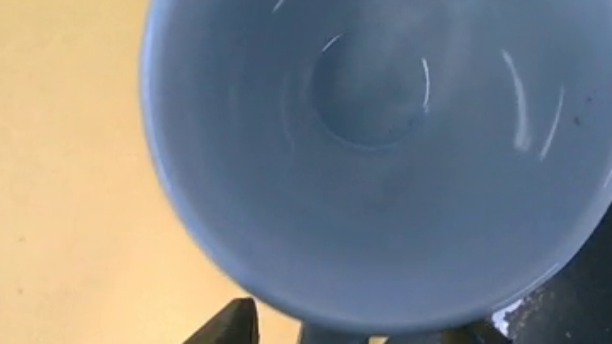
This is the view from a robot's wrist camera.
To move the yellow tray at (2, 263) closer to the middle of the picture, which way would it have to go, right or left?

right

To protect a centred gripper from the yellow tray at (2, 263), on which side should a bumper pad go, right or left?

left

